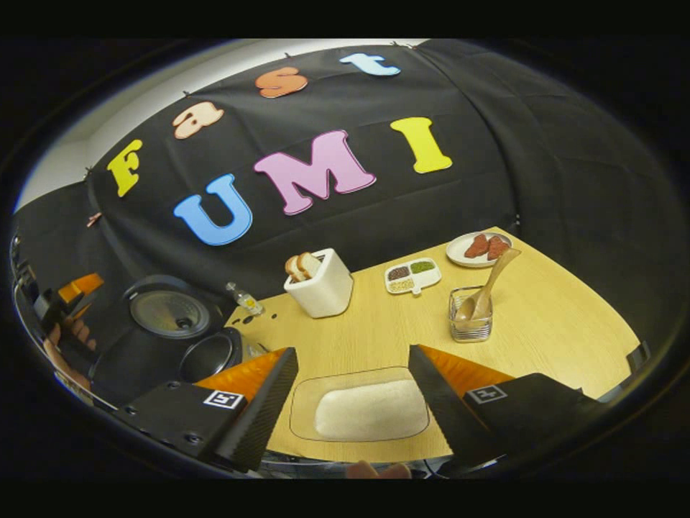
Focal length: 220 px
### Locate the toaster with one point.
(x=322, y=288)

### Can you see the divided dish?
yes

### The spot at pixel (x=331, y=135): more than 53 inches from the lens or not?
no

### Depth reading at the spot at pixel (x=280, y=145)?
24.4 inches or so.

